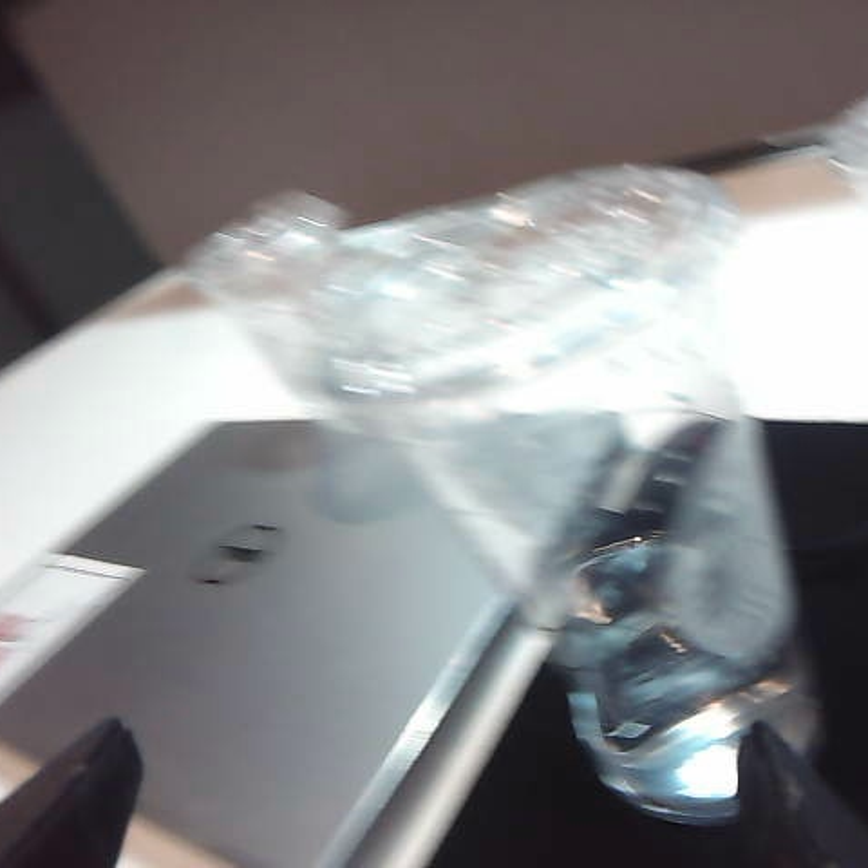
To get my fingers lined up with the laptop at x=310, y=615, which way and how far do I move sideways? Report lengths in m. Roughly is fine. Format: JSON Count left as positive. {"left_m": 0.08}
how far left or right do the fingers have to go to be in line with the white sticker at x=47, y=604
Report lengths in m. Roughly is fine. Format: JSON Positive means left. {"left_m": 0.24}
How much does the wrist need to advance for the fingertips to be even with the laptop at x=310, y=615? Report lengths in m. Roughly is fine. Format: JSON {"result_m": 0.17}
